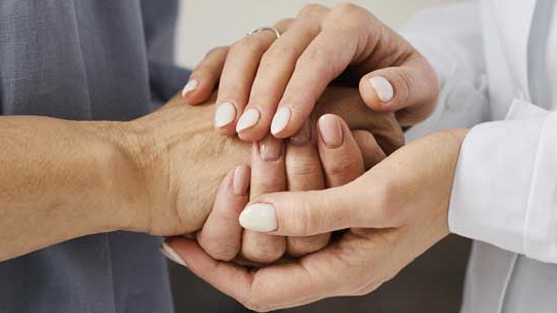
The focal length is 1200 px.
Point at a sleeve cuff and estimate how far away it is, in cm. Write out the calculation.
Location: (498, 181)
Opposite edges: (484, 241), (515, 102)
Size in pixels = sqrt((515 - 484)**2 + (241 - 102)**2) = 142 px
True size ~ 7.8 cm
Distance from the camera = focal length * true size / size in pixels = 1200 * 7.8 / 142 = 65.9 cm
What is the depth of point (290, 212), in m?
0.651
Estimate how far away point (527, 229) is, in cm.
65.4
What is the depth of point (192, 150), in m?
0.706
